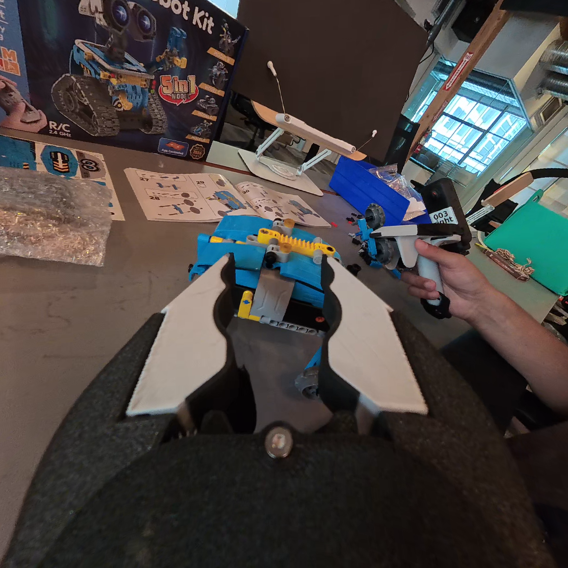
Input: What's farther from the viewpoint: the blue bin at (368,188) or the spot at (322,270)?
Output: The blue bin at (368,188)
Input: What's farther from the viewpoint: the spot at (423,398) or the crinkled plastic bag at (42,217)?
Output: The crinkled plastic bag at (42,217)
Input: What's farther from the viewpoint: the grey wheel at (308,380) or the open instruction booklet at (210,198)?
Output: The open instruction booklet
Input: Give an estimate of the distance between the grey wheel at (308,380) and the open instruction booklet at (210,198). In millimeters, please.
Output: 315 millimeters
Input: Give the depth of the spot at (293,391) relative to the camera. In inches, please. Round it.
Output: 9 inches
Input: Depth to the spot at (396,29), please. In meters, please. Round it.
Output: 0.54 meters
